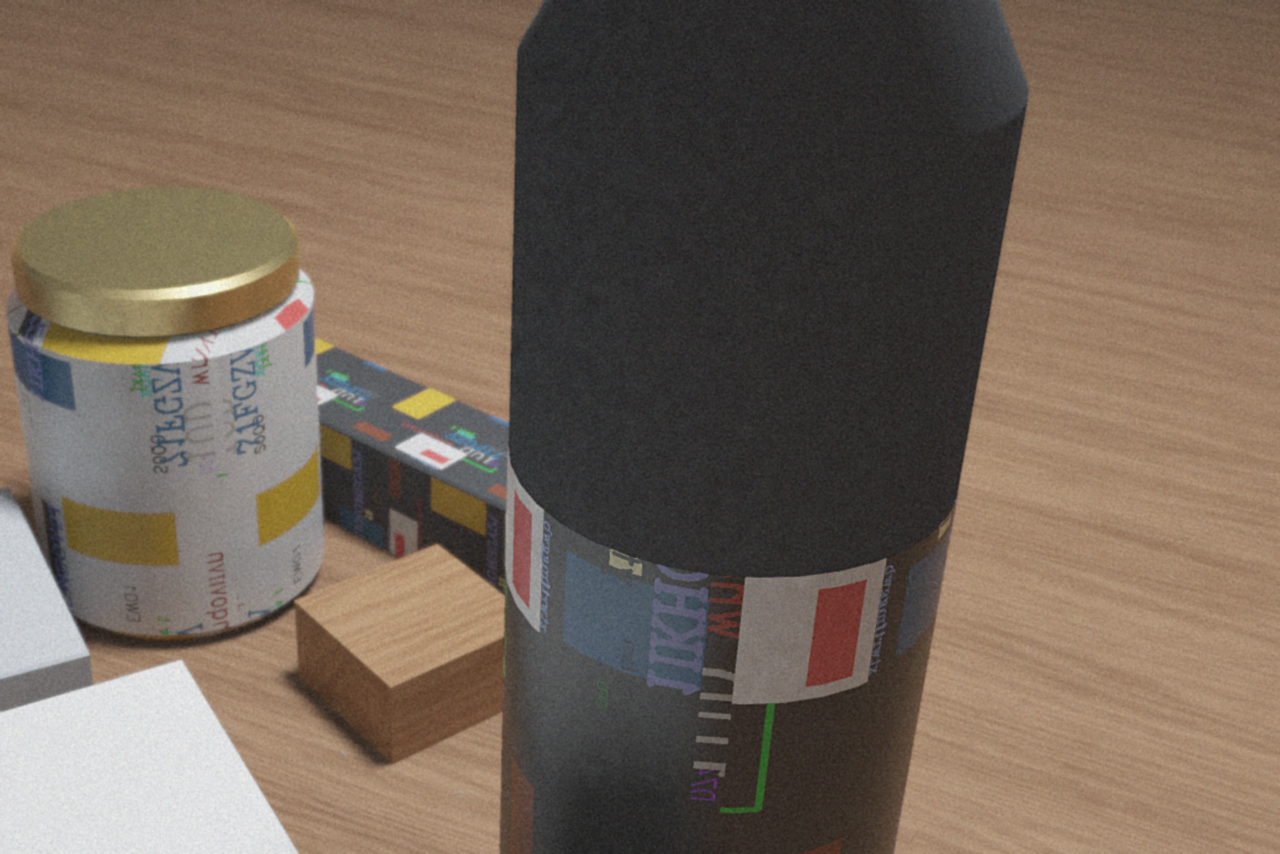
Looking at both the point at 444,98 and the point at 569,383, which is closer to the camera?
the point at 569,383

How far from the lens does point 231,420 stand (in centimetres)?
47.5

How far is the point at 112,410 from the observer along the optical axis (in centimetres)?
46.3

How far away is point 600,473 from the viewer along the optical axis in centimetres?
28.2

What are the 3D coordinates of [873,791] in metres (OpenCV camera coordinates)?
(0.046, 0.072, 0.323)

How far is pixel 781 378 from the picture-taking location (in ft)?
0.865

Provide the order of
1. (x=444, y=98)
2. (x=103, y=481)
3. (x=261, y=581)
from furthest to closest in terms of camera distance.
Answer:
(x=444, y=98)
(x=261, y=581)
(x=103, y=481)

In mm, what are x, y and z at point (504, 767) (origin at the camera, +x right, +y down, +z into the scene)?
(-29, 72, 347)

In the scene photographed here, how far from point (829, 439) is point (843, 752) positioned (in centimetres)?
7.1

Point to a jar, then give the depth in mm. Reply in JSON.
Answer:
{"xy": [169, 408], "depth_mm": 464}

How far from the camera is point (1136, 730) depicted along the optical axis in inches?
19.61

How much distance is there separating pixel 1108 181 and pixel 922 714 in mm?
514

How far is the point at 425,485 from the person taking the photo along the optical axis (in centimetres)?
53.2

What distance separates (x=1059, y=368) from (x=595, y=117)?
1.627 ft

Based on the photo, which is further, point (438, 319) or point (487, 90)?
point (487, 90)

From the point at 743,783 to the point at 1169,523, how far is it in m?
0.349

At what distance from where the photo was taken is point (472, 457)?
0.539 metres

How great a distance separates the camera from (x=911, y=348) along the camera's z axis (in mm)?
269
